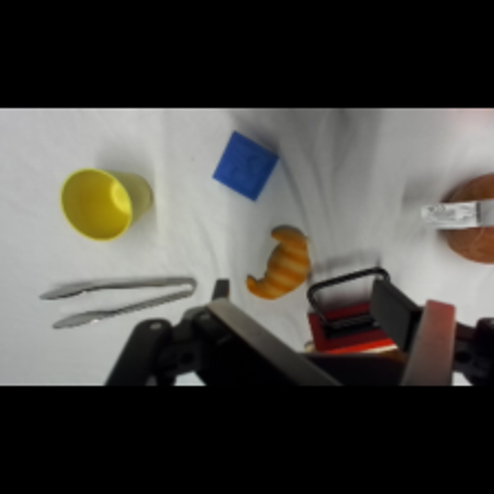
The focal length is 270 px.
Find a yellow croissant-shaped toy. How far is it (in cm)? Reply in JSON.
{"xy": [290, 265], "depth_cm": 35.3}
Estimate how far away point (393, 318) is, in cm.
12.6
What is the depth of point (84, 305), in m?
0.425
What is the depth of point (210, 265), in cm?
38.9
